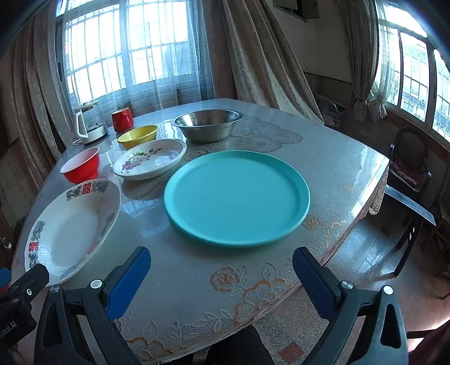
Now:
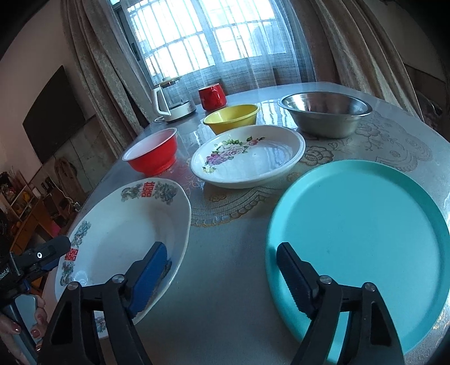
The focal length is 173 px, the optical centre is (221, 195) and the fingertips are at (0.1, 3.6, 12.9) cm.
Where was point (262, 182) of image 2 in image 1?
[158, 171]
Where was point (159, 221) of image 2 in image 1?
[99, 207]
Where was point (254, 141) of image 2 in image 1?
[154, 151]
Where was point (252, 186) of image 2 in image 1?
[154, 176]
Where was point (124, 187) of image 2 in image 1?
[67, 191]
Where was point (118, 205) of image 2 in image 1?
[65, 203]
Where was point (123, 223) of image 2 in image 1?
[70, 217]
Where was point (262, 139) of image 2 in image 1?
[160, 149]
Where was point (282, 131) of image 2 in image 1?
[172, 142]
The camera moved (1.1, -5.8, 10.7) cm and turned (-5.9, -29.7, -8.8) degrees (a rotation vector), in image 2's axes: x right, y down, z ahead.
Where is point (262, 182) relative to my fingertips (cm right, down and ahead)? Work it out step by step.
In image 1: (158, 171)
Lens distortion: small
Without the rotation = (158, 171) rotated by (5.9, 29.7, 8.8) degrees = (256, 151)
Parallax in y = 151 - 182 = -31 px
Pixels from centre = 151 - 195 = -44 px
Depth = (focal length * move down - pixels from centre * move ahead) / parallax = (173 * (-5.8) - (-44) * 10.7) / (-31) = (-1003.4 - (-470.8)) / (-31) = -532.6 / (-31) = 17.2 cm
Right of the camera: about 4.2 cm
Down from the camera: about -1.4 cm
From the fingertips = (right, down, depth) - fingertips = (4.2, -1.4, 17.2) - (0.1, 3.6, 12.9) = (4.1, -5.0, 4.3) cm
If I closed now, would that point be between the fingertips? no
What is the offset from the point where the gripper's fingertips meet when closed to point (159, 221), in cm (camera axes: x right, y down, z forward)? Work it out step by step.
In image 1: (99, 207)
Lens distortion: too large to triangulate
Depth by eye: about 17.5 cm
Right of the camera: about -6.5 cm
Down from the camera: about 2.7 cm
From the fingertips = (right, down, depth) - fingertips = (-6.5, 2.7, 17.5) - (0.1, 3.6, 12.9) = (-6.6, -0.9, 4.6) cm
If I closed now, would that point be between the fingertips? no
